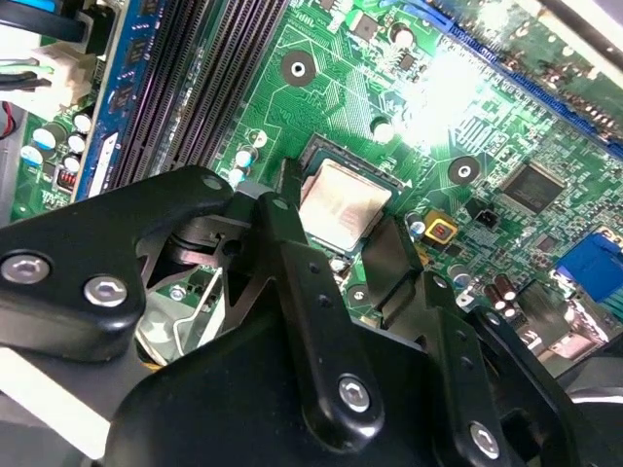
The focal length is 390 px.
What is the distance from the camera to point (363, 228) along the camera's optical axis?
0.162 m

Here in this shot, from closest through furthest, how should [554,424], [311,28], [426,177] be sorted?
[554,424] < [311,28] < [426,177]

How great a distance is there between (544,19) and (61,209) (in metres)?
0.092

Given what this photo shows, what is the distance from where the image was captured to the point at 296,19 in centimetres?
12.6

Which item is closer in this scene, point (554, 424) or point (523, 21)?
point (523, 21)

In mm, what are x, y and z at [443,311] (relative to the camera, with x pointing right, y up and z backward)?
(35, -21, -101)

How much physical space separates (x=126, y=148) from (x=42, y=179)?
0.045 m

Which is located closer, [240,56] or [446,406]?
[446,406]

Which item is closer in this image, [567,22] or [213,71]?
[567,22]

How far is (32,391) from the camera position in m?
0.059

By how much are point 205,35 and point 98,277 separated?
0.096 meters

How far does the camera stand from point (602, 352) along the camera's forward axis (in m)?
0.129

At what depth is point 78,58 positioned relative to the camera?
12.0cm

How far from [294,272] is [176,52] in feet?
0.296

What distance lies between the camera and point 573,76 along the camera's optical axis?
0.080m

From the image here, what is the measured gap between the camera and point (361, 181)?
0.494ft

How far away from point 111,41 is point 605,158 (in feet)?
0.601

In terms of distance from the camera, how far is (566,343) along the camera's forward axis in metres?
0.158

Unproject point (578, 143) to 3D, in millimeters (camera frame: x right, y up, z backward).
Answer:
(103, 34, -146)

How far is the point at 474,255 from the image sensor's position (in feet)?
0.572

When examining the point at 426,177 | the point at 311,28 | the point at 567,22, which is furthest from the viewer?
the point at 426,177

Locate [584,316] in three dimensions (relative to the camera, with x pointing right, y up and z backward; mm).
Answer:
(126, -39, -175)

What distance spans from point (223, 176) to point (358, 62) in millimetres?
68
